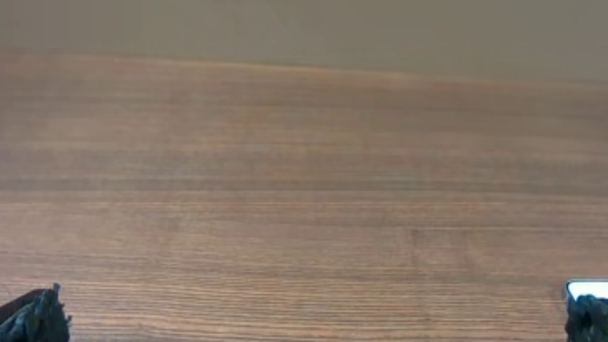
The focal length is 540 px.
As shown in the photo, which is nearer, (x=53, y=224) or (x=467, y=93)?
(x=53, y=224)

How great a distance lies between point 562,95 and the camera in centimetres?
59.1

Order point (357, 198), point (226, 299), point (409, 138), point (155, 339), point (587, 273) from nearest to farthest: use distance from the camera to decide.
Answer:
point (155, 339), point (226, 299), point (587, 273), point (357, 198), point (409, 138)

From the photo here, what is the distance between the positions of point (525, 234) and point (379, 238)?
4.31 inches

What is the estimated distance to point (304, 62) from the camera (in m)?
0.626

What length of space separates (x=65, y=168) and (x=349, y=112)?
263 millimetres

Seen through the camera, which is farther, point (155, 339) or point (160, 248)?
point (160, 248)

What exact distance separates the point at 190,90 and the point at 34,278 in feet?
0.888

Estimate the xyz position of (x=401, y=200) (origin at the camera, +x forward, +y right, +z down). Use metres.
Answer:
(0.420, 0.076, 0.022)

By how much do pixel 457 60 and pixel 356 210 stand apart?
299mm

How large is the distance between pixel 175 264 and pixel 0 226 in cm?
12.9

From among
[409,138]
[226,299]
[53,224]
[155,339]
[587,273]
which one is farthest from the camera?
[409,138]

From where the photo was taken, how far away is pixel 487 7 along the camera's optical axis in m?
0.581

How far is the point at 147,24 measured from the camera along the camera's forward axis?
1.980 feet

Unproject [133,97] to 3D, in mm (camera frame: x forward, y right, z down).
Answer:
(543, -170, -74)

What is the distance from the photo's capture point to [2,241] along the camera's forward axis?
1.202 ft

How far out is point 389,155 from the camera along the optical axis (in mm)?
473

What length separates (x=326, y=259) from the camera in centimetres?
36.3

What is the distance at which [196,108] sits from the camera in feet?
1.733

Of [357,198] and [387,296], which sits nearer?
[387,296]

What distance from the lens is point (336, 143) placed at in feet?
1.592

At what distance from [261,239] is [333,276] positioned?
0.190 feet

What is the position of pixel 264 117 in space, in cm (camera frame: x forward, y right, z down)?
(52.1, -3.7, -5.2)
